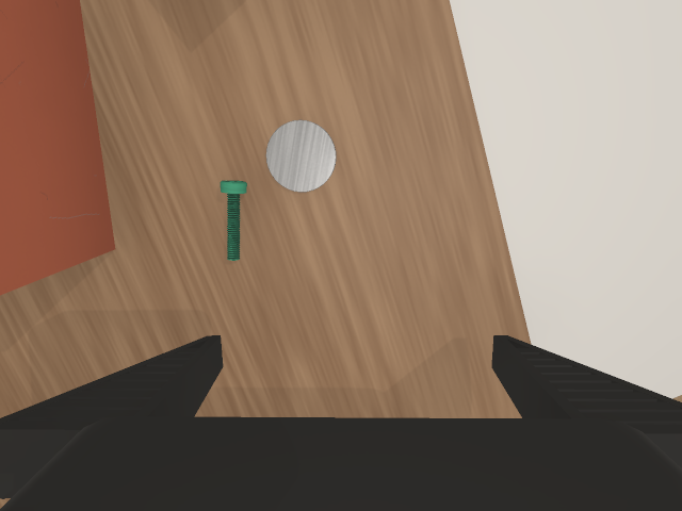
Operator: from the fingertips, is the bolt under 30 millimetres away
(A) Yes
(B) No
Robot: (B)
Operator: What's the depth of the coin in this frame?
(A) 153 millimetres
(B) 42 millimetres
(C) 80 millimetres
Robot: (A)
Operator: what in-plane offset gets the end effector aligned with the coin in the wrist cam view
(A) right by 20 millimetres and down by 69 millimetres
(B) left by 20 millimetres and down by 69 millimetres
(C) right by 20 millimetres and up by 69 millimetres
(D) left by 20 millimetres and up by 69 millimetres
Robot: (D)
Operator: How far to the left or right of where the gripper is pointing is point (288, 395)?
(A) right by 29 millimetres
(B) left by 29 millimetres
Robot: (B)
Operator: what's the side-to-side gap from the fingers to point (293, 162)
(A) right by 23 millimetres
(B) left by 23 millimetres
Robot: (B)
